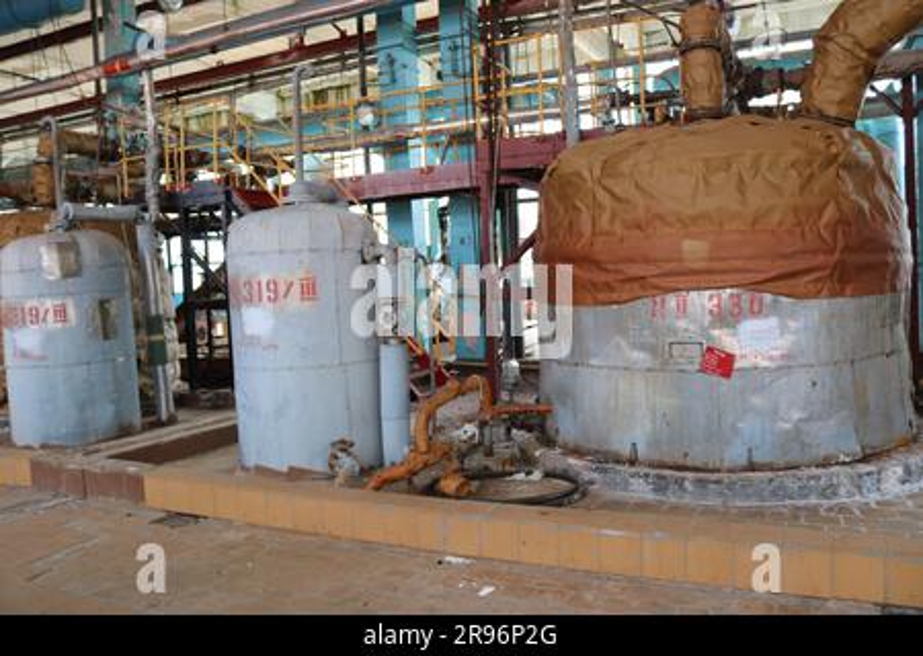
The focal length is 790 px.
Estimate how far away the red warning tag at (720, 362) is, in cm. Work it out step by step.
Opposite edges: (701, 357), (734, 366)
Physical size ≈ 29.6 cm
Apparent size = √((734 - 701)² + (366 - 357)²) = 34 px
Depth = focal length × physical size / apparent size = 790 × 29.6 / 34 = 687.8 cm
